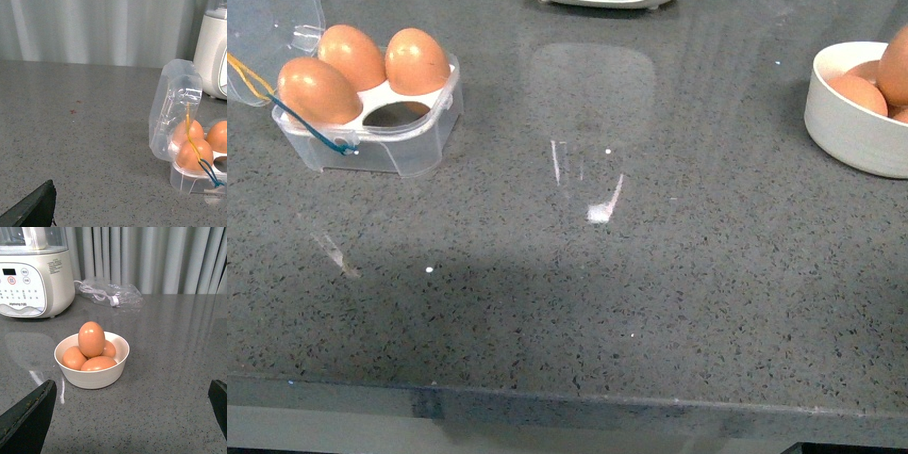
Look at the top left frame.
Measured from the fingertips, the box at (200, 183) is 177 mm away.
